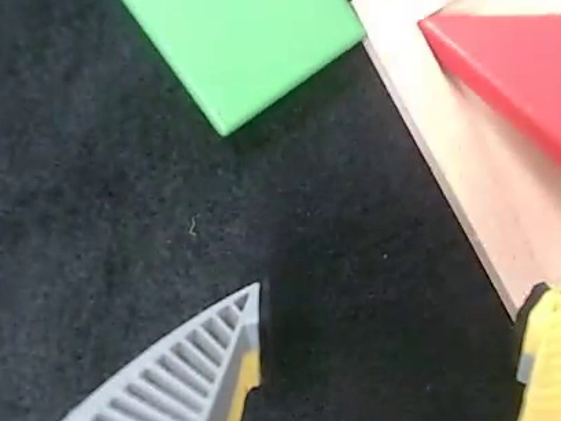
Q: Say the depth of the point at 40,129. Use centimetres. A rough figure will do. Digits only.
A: 13
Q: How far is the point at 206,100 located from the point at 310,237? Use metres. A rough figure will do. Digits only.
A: 0.04
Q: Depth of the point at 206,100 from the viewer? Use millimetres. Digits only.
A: 121
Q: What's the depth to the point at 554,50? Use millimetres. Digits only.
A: 116
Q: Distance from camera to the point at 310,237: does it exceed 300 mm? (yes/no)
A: no
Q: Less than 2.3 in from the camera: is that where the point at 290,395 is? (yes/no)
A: no
